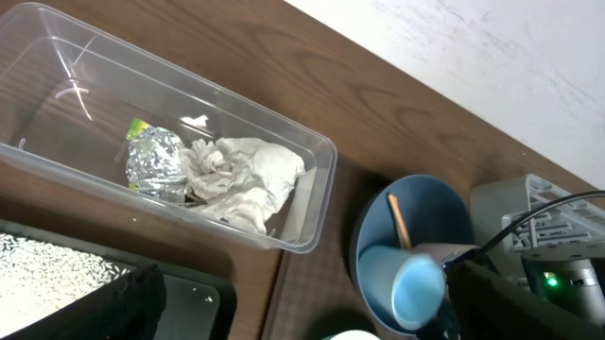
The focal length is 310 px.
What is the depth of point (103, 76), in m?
0.332
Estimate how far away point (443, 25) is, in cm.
50.0
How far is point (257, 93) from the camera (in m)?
0.447
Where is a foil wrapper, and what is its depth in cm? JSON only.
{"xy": [154, 173], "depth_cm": 32.5}
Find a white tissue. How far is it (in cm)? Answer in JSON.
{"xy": [242, 171], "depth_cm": 35.6}
